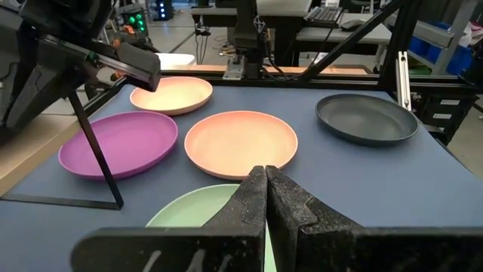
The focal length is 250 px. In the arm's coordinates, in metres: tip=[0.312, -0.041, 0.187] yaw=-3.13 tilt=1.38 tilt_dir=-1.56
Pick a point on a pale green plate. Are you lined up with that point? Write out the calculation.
Pale green plate: pixel (193, 208)
Spot straight below the gripper: below the picture
Gap right in the picture ≈ -0.073 m
Gap up in the picture ≈ 0.138 m
Picture right, in the arm's axes = (cos(yaw), sin(yaw)) = (cos(-3.13), sin(-3.13)) = (-1.000, -0.012)
Picture up, in the arm's axes = (-sin(yaw), cos(yaw)) = (0.012, -1.000)
Move = gap right × picture right + gap up × picture up = -0.073 × (-1.000, -0.012) + 0.138 × (0.012, -1.000) = (0.075, -0.137) m
Target = tip + move = (0.312, -0.041) + (0.075, -0.137) = (0.387, -0.178) m
Distance to move = √(0.075² + (-0.137)²) = 0.156 m
Lined up (within 0.02 m)? 0.156 ≥ 0.02, so no
